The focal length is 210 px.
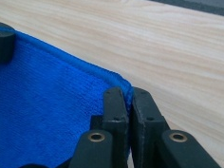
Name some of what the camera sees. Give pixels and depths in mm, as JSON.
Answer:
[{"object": "towel", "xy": [38, 119], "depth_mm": 151}]

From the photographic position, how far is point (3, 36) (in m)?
0.137

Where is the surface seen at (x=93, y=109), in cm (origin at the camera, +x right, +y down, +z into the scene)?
(-1.0, 1.4, 11.3)

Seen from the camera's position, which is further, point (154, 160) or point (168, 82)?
point (168, 82)

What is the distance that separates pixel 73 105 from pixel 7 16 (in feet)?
1.062

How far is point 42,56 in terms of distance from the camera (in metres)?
0.145

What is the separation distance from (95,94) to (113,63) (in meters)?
0.153

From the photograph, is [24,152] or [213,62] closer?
[24,152]

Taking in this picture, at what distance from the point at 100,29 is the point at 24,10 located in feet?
0.535

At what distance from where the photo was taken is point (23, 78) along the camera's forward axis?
6.02 inches

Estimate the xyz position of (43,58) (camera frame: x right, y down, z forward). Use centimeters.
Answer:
(-4.9, -1.8, 14.5)

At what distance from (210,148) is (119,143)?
140 mm

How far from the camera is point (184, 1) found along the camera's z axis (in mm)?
1305

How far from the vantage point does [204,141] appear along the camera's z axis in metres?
0.187

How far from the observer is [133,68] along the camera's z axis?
9.90 inches

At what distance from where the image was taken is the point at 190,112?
0.678 feet

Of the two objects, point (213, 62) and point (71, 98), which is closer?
point (71, 98)

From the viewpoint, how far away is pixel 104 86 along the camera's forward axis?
4.36 inches
